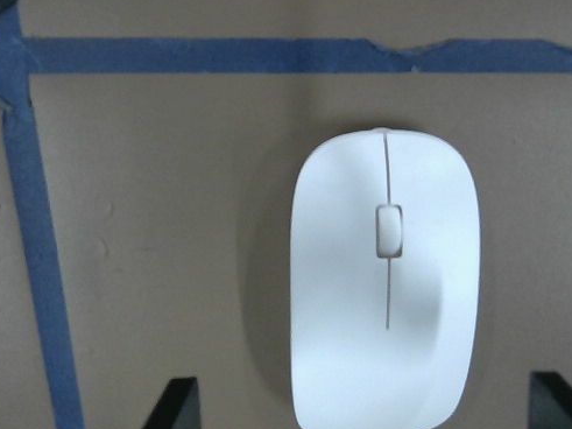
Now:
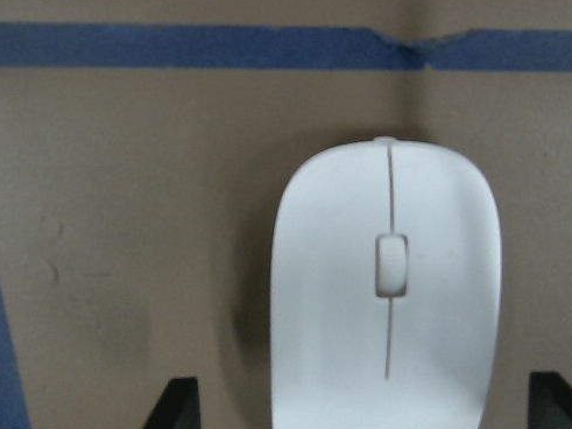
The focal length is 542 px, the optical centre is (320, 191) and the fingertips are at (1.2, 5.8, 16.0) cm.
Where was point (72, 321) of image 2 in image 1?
[119, 289]
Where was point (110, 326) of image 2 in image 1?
[151, 294]
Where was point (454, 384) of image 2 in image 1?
[443, 339]
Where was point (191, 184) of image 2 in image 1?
[221, 170]
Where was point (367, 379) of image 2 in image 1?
[370, 332]
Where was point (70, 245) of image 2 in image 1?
[119, 223]
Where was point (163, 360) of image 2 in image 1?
[196, 326]
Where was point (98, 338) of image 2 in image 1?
[141, 304]
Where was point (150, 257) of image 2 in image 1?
[187, 232]
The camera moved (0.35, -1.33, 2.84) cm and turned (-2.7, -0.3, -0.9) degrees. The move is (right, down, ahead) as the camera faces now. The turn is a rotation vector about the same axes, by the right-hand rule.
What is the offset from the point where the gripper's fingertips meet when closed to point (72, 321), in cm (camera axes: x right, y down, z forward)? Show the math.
Same point in image 1: (119, 289)
Lens distortion: small
Corrected for the turn = (119, 289) rotated by (2.7, 0.3, 0.9) degrees = (122, 260)
Disparity in y = 260 - 321 = -61 px
Pixels from centre = 260 - 191 = 69 px
Depth = (focal length * move down - pixels from centre * move ahead) / disparity = (542 * (-1.33) - 69 * 2.84) / (-61) = (-720.86 - 195.96) / (-61) = -916.82 / (-61) = 15.0 cm
Right of the camera = (x - centre x) * depth / focal length = (72 - 320) * 15.0 / 542 = -6.9 cm
Down from the camera = (y - centre y) * depth / focal length = (321 - 191) * 15.0 / 542 = 3.6 cm
From the fingertips = (right, down, depth) - fingertips = (-6.9, 3.6, 15.0) - (1.2, 5.8, 16.0) = (-8.1, -2.2, -1.0) cm
Would the fingertips close on that exact spot? no
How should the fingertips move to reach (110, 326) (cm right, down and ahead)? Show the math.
Same point in image 1: (151, 294)
Lens distortion: small
Corrected for the turn = (151, 294) rotated by (2.7, 0.3, 0.9) degrees = (154, 265)
Disparity in y = 265 - 326 = -61 px
Pixels from centre = 265 - 191 = 74 px
Depth = (focal length * move down - pixels from centre * move ahead) / disparity = (542 * (-1.33) - 74 * 2.84) / (-61) = (-720.86 - 210.16) / (-61) = -931.02 / (-61) = 15.3 cm
Right of the camera = (x - centre x) * depth / focal length = (110 - 320) * 15.3 / 542 = -5.9 cm
Down from the camera = (y - centre y) * depth / focal length = (326 - 191) * 15.3 / 542 = 3.8 cm
From the fingertips = (right, down, depth) - fingertips = (-5.9, 3.8, 15.3) - (1.2, 5.8, 16.0) = (-7.1, -2.0, -0.7) cm
Would the fingertips close on that exact spot? no
